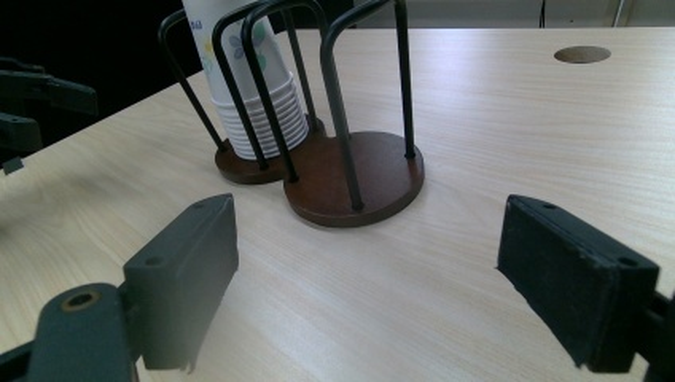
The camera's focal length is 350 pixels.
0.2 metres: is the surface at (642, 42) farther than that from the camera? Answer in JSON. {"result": true}
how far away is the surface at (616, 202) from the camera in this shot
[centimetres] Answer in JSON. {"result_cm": 20.1}
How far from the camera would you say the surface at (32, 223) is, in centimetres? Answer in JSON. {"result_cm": 32.3}
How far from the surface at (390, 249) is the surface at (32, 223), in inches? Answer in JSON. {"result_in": 13.3}
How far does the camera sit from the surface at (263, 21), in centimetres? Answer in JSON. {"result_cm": 25.7}
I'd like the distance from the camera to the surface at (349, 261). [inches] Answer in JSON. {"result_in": 8.2}
